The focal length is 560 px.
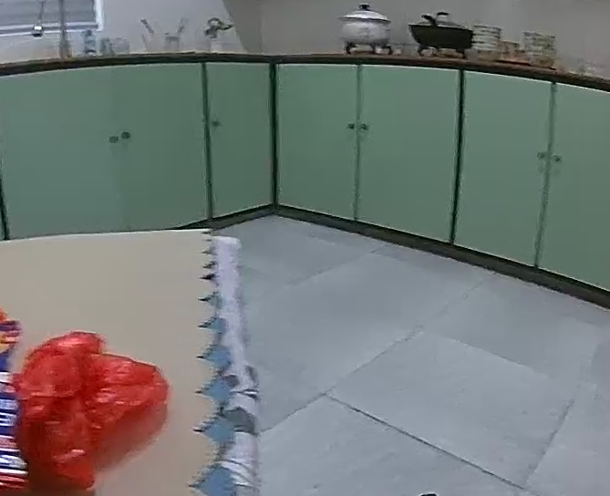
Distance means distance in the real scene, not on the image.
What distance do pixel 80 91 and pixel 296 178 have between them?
1.124 m

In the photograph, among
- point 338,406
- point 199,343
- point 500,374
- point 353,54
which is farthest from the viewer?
point 353,54

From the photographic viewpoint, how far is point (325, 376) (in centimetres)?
130.7

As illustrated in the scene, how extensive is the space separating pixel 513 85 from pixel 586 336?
0.894 meters

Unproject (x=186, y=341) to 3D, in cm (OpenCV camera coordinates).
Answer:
(-7.0, 5.5, 32.4)

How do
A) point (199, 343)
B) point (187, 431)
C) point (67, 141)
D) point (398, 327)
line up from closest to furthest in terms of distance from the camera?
point (187, 431), point (199, 343), point (398, 327), point (67, 141)

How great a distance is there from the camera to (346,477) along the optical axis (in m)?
0.956

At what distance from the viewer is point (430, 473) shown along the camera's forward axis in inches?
38.60

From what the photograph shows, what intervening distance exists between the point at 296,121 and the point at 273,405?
65.12 inches

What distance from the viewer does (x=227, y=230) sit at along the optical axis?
2.466 meters

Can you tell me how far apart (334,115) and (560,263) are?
3.672 ft

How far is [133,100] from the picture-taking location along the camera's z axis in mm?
1987

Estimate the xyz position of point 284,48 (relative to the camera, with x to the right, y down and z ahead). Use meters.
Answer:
(-0.071, -1.155, 3.120)

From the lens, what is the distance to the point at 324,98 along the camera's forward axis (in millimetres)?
2422

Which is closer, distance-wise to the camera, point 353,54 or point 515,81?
point 515,81

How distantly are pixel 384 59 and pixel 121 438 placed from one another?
2188 mm

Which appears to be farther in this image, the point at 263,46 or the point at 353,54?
the point at 263,46

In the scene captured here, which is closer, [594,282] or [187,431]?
[187,431]

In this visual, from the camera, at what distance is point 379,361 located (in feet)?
4.549

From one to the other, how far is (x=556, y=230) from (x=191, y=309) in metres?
1.842

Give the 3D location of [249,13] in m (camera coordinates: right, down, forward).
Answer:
(-0.260, -1.382, 3.083)

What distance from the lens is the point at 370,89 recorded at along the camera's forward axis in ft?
7.440

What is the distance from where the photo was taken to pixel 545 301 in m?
1.827
